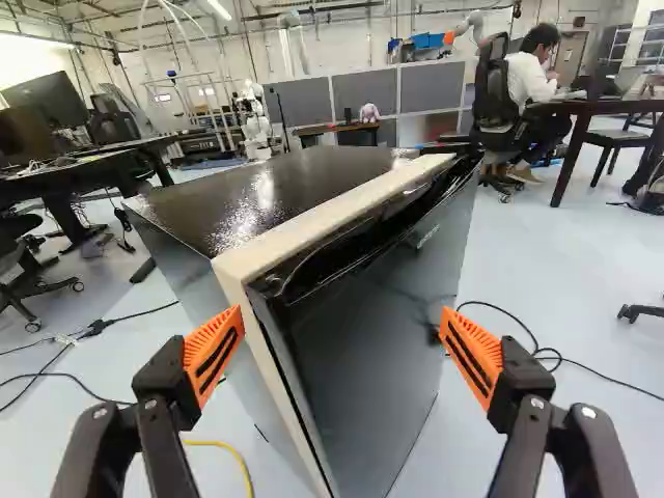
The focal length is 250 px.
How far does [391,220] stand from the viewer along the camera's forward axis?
265 millimetres

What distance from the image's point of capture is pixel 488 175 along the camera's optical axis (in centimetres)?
248.7

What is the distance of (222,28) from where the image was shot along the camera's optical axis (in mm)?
5365

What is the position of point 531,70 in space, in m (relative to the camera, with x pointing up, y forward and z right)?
(1.339, 1.696, 1.336)

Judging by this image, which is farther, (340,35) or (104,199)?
(340,35)

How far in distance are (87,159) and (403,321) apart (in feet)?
6.18

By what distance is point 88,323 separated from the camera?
1379 millimetres

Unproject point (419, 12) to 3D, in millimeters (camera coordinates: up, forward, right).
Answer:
(6192, 6050, 1938)

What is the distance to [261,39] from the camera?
574.5cm

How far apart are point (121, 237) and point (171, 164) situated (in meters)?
3.86

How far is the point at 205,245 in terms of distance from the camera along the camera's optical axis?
22.4 cm

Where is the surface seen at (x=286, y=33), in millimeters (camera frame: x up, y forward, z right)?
(2622, 2821, -645)

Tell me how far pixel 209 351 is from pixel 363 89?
3752 millimetres

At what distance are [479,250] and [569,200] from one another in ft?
4.04

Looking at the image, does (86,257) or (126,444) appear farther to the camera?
(86,257)

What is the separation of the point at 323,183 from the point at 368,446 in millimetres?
422

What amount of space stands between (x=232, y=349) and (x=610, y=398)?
1.24 metres

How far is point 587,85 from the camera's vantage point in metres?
1.67

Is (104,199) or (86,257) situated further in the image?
(104,199)

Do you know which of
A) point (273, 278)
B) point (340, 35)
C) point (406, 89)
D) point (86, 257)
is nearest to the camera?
point (273, 278)

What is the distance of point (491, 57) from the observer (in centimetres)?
181.5

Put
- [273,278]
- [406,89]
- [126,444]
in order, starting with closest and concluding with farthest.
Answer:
[126,444] → [273,278] → [406,89]

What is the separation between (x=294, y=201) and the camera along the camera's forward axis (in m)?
0.30
